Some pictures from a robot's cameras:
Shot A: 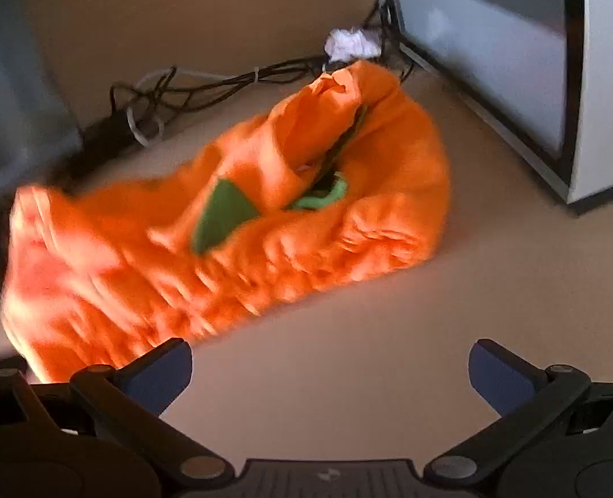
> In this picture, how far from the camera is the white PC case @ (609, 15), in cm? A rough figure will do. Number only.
17
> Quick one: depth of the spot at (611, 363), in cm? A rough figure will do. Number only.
19
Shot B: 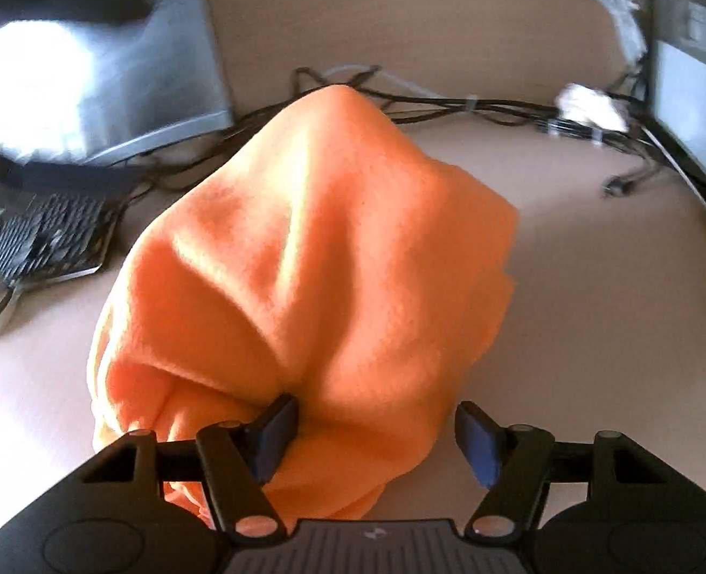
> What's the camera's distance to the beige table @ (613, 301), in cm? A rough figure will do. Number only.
21
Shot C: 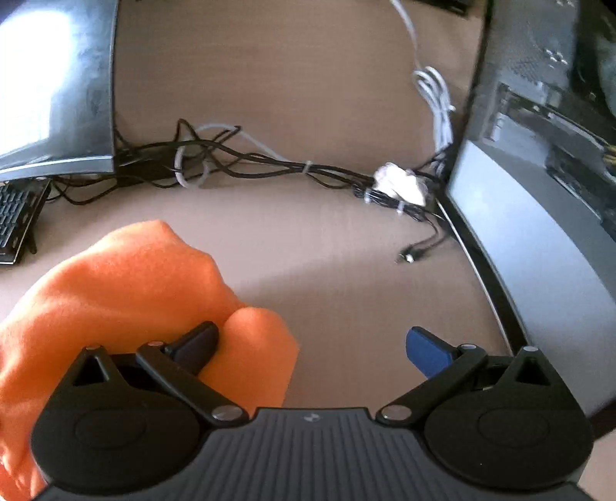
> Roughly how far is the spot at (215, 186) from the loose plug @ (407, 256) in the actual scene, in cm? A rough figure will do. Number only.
26
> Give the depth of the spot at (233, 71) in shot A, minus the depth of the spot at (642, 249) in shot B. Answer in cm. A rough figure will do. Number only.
32
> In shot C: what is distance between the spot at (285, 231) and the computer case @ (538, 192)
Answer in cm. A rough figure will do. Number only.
27
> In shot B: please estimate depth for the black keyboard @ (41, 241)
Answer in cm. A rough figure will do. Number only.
41
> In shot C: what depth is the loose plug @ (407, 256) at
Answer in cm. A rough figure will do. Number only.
30
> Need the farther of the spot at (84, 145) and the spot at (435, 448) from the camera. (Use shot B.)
spot at (84, 145)
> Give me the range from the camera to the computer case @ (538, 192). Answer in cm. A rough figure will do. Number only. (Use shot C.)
20
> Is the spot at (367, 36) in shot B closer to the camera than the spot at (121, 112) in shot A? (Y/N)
Y
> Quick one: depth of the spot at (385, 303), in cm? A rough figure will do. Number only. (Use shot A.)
26
